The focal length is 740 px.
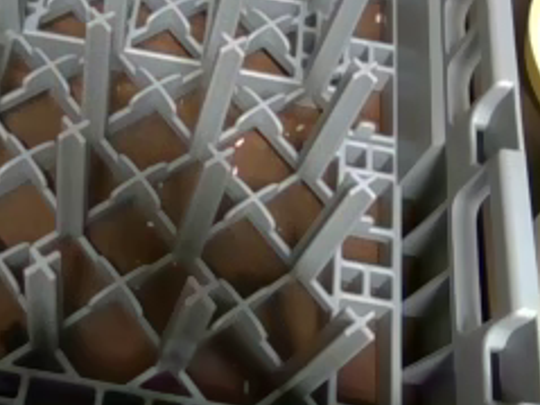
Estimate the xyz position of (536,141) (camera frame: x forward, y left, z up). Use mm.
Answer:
(426, -139, 32)

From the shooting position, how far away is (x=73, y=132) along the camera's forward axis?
0.839 feet

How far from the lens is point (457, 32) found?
1.168 feet

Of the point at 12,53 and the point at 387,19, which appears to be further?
the point at 387,19

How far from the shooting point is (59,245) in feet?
1.036

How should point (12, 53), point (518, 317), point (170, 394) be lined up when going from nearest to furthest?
point (518, 317), point (170, 394), point (12, 53)

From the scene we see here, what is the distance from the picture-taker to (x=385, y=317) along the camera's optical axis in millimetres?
339

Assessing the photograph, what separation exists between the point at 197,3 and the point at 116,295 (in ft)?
0.574

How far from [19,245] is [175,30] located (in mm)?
149

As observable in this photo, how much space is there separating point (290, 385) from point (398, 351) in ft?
0.186

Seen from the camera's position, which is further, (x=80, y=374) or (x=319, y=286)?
(x=319, y=286)

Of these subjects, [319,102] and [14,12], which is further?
[319,102]

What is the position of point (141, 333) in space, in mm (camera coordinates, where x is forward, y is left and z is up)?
(306, 55, -56)

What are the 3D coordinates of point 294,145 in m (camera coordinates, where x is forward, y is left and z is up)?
(0.379, -0.011, 0.028)

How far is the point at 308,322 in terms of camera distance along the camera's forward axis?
33.2cm

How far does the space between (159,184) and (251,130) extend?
59 mm

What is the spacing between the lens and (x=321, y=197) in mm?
364

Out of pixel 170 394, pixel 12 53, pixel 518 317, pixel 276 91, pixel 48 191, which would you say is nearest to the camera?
pixel 518 317

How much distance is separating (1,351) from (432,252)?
0.618ft

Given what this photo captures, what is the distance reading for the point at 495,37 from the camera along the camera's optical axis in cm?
31.7

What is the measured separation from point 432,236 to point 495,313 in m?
0.071

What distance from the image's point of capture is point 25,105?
354mm

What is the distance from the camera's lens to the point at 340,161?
369 mm
